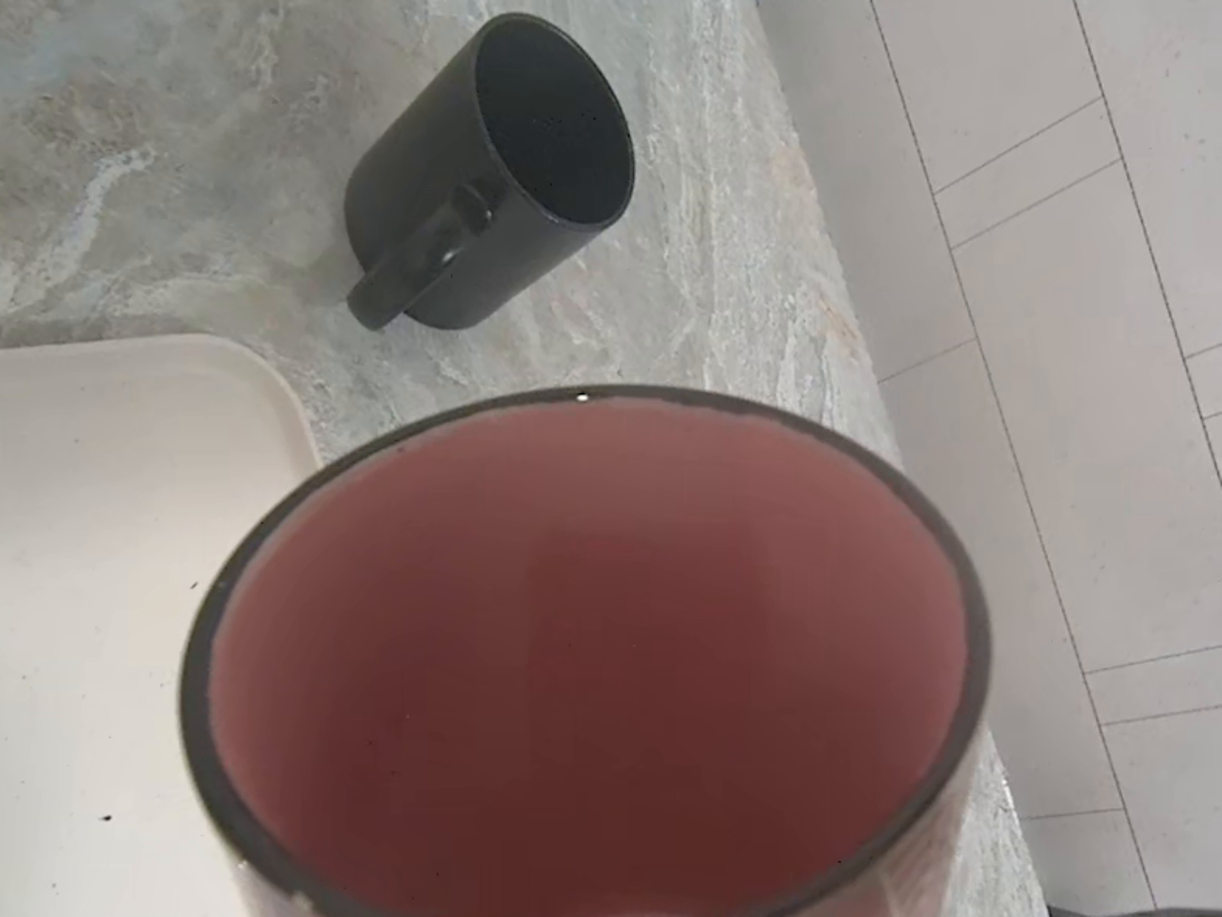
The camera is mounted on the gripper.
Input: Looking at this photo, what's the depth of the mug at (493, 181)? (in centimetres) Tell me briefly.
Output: In camera coordinates, the mug at (493, 181) has a depth of 38.0 centimetres.
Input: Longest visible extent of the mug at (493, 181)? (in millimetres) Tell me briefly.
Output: The longest side of the mug at (493, 181) is approximately 136 millimetres.
